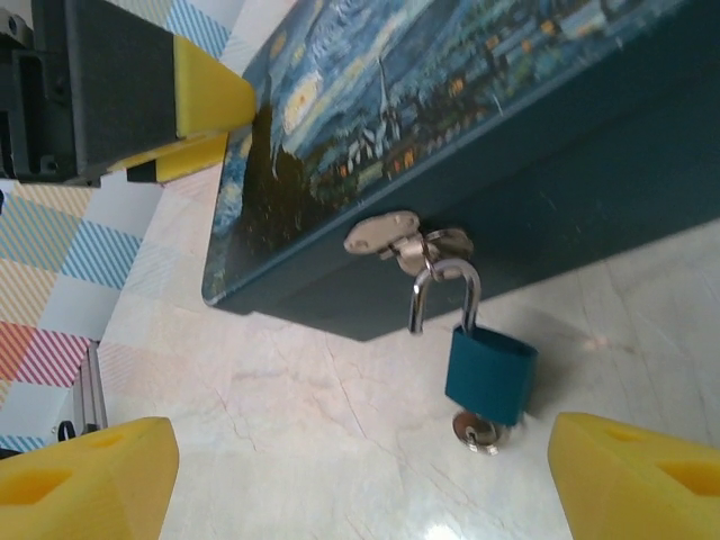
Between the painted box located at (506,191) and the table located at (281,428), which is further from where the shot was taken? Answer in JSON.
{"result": "table"}
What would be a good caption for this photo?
A robot with yellow grippers works at a painted box with a padlock on its latch.
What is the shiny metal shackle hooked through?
The shackle is hooked through the metal latch on the front of the box.
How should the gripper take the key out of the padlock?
Hold the lock body steady and pull the key straight out.
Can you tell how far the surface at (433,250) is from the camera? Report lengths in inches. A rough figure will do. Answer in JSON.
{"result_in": 5}
